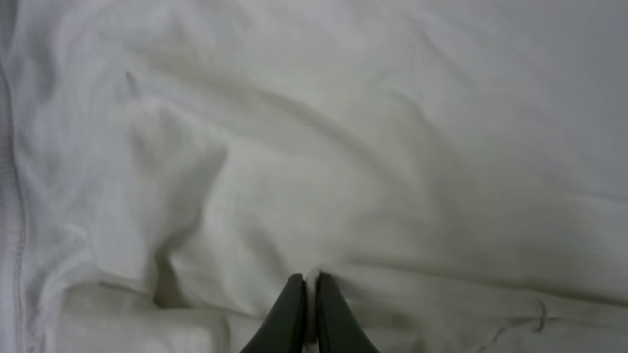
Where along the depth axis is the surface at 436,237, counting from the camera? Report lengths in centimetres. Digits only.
12.6
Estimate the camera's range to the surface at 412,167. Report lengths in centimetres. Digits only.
12.7
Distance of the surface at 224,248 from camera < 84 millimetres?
No
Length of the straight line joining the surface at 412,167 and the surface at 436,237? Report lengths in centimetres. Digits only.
2.9
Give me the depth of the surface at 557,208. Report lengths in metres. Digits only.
0.124
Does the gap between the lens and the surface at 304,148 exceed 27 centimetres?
No
